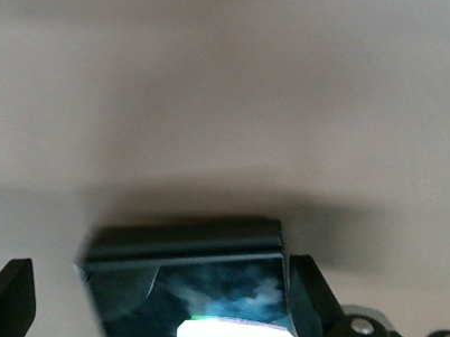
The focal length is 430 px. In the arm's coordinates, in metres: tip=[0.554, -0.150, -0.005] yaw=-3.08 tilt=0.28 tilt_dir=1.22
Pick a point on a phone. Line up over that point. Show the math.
Phone: pixel (189, 300)
Spot straight below the gripper: (162, 264)
Gap right in the image ~ 0.011 m
Gap up in the image ~ -0.008 m
Image right, in the arm's axes = (cos(yaw), sin(yaw)) = (cos(-3.08), sin(-3.08)) = (-0.998, -0.062)
Image up, in the arm's axes = (-sin(yaw), cos(yaw)) = (0.062, -0.998)
Move = gap right * image right + gap up * image up = 0.011 * (-0.998, -0.062) + (-0.008) * (0.062, -0.998) = (-0.011, 0.007) m
New position = tip + move = (0.554, -0.150) + (-0.011, 0.007) = (0.543, -0.143) m
Distance to move = sqrt((-0.011)**2 + 0.007**2) = 0.013 m
Lined up to begin with (within 0.02 m)? 0.013 < 0.02, so yes
